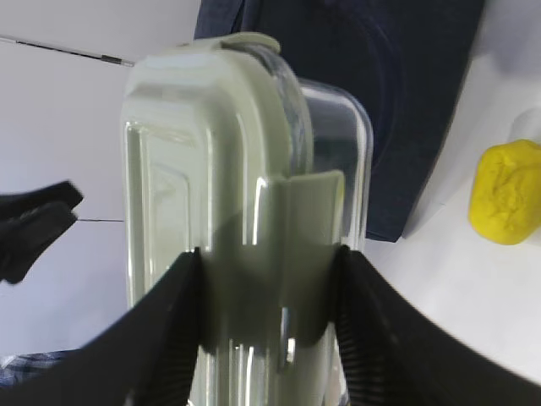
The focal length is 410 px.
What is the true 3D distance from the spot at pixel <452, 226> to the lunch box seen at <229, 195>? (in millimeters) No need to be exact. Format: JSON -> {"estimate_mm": 291}
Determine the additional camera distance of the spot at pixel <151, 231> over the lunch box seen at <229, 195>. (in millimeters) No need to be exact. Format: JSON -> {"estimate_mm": 44}
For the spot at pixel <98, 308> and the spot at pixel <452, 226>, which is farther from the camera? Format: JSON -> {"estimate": "spot at pixel <98, 308>"}
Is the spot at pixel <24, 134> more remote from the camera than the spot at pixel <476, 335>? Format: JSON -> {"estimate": true}
